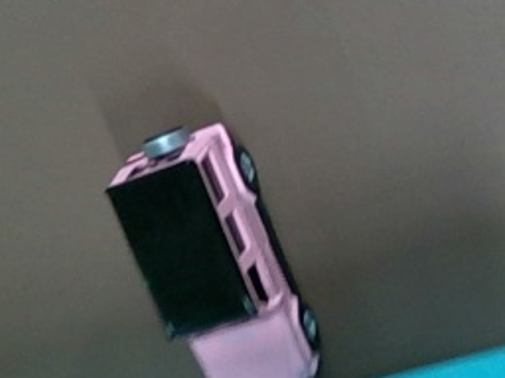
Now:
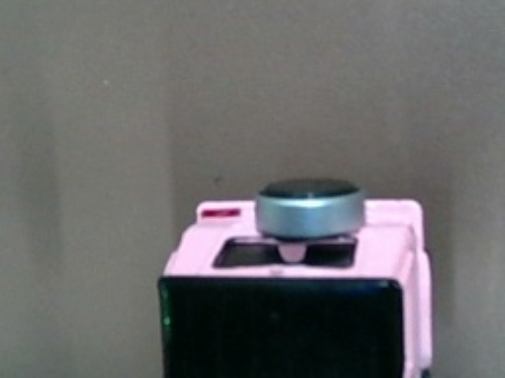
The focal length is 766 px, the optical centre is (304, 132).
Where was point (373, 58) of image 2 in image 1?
[176, 64]
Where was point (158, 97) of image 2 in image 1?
[92, 114]
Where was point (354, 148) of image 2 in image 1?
[184, 107]
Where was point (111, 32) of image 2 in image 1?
[61, 93]
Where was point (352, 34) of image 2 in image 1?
[163, 56]
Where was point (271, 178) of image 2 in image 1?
[154, 133]
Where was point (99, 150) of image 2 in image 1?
[76, 148]
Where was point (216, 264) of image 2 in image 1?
[122, 173]
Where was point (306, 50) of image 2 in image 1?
[147, 70]
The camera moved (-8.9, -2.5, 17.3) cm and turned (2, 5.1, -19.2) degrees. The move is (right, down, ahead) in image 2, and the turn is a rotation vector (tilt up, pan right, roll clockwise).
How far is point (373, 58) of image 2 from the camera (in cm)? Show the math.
Same point in image 1: (176, 64)
Lens distortion: small
Without the rotation = (176, 64) rotated by (-2, -5.1, 19.2) degrees = (132, 39)
Parallax in x = 132 - 373 = -241 px
Pixels from centre = 132 - 304 = -172 px
Depth = (focal length · move right - pixels from centre · move ahead) / parallax = (766 · (-8.9) - (-172) · 17.3) / (-241) = (-6817.4 - (-2975.6)) / (-241) = -3841.8 / (-241) = 15.9 cm
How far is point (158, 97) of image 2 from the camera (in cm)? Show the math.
Same point in image 1: (92, 114)
Lens distortion: small
Without the rotation = (92, 114) rotated by (-2, -5.1, 19.2) degrees = (32, 58)
Parallax in x = 32 - 158 = -126 px
Pixels from centre = 32 - 304 = -272 px
Depth = (focal length · move right - pixels from centre · move ahead) / parallax = (766 · (-8.9) - (-272) · 17.3) / (-126) = (-6817.4 - (-4705.6)) / (-126) = -2111.8 / (-126) = 16.8 cm
